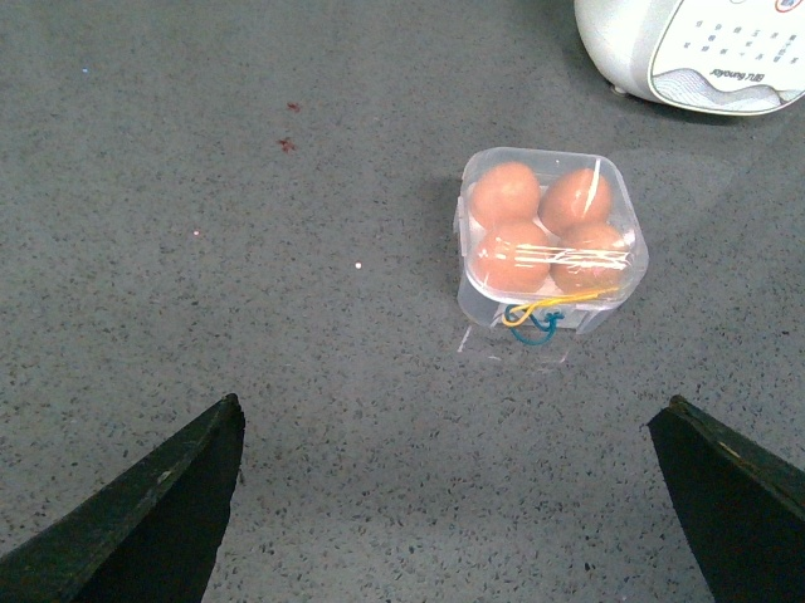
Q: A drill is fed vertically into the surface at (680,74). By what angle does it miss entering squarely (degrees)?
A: 85
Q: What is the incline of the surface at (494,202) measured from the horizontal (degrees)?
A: 20
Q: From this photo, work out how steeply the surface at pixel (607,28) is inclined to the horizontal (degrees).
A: 85
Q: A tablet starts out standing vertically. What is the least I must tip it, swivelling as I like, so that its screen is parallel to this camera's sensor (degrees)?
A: 54
